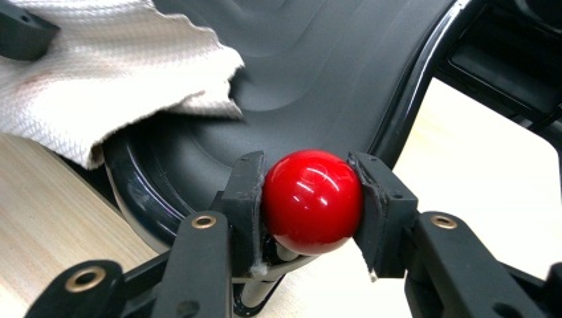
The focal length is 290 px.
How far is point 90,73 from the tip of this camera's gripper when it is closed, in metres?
0.107

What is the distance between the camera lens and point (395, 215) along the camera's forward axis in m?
0.071

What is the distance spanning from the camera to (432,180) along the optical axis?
309 mm

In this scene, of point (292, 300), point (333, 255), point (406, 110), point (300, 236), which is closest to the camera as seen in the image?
point (300, 236)

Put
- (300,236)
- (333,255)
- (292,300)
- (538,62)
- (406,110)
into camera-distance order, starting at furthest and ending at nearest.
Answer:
(538,62) → (333,255) → (292,300) → (406,110) → (300,236)

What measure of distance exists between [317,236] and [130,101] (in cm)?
10.2

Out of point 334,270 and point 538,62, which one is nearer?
point 334,270

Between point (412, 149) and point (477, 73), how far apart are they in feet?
3.050

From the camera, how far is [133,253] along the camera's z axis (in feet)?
0.640

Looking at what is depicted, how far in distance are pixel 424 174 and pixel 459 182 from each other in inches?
1.68

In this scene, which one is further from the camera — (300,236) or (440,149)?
(440,149)

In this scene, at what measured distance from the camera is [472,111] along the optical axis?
41.9cm

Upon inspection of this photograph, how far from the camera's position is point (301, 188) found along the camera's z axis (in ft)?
0.264

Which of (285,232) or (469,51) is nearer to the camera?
(285,232)

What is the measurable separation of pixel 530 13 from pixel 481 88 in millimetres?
245

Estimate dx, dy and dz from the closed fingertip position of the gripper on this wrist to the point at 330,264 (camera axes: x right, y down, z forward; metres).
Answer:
(0.030, 0.076, 0.111)

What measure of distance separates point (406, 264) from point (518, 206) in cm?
34.0

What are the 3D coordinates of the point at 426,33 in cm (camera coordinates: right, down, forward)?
(7.1, -6.1, 13.9)

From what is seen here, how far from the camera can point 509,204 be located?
31.5 centimetres

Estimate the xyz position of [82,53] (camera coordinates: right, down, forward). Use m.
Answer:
(-0.089, -0.047, 0.128)

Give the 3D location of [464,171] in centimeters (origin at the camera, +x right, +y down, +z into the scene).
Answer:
(21.3, 1.5, 33.2)

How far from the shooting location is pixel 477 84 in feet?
3.364

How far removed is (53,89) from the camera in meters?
0.126

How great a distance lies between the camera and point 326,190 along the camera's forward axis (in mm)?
80

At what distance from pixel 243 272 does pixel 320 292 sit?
0.153 metres

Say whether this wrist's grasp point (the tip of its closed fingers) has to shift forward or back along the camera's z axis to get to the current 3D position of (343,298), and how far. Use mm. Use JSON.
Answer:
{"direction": "forward", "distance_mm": 97}

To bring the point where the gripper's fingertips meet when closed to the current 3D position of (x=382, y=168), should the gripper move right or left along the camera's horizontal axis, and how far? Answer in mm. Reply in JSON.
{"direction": "right", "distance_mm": 22}
